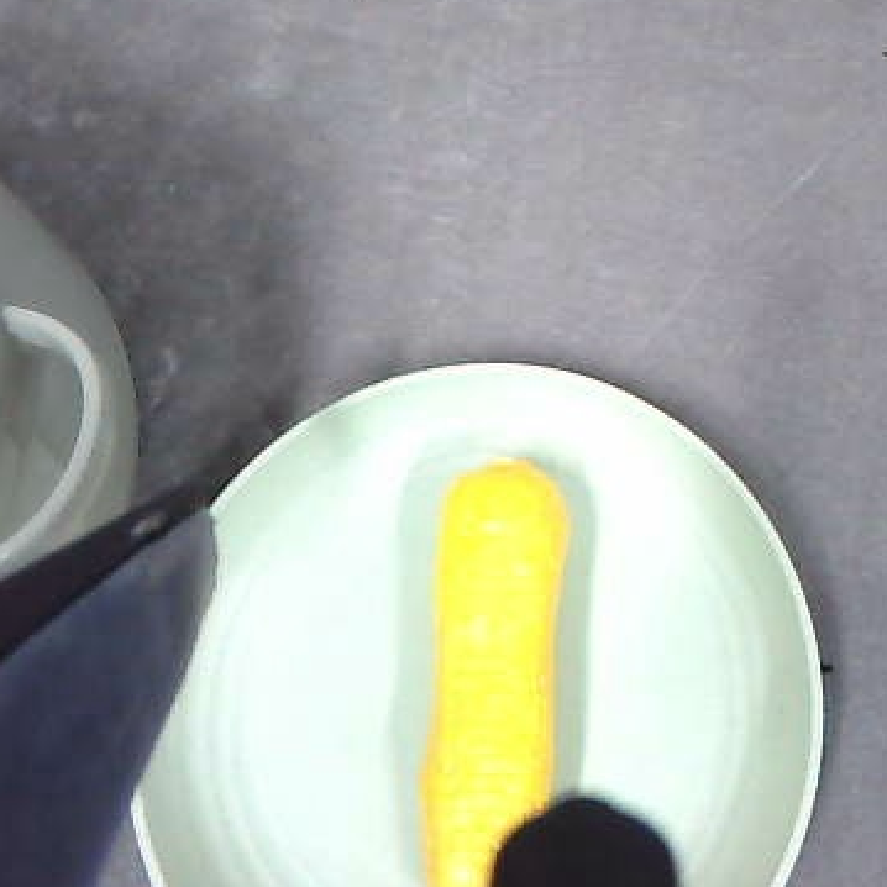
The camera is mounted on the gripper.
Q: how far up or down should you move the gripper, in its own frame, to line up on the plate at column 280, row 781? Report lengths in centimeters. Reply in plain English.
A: In the end effector's frame, the vertical correction needed to align with the plate at column 280, row 781 is 18.3 cm down.
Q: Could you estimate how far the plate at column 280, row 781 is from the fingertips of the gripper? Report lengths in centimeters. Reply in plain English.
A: The gap from the gripper tips to the plate at column 280, row 781 is around 24.7 cm.
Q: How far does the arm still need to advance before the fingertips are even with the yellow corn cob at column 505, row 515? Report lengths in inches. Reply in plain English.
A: The axial distance from the jaws to the yellow corn cob at column 505, row 515 is 6.6 in.
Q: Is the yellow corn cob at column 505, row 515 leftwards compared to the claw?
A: Yes.
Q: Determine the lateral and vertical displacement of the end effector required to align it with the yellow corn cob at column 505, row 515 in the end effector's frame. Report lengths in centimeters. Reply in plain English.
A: The alignment correction needed for the yellow corn cob at column 505, row 515 in the gripper's own frame is 1.7 cm to the left and 10.7 cm down.
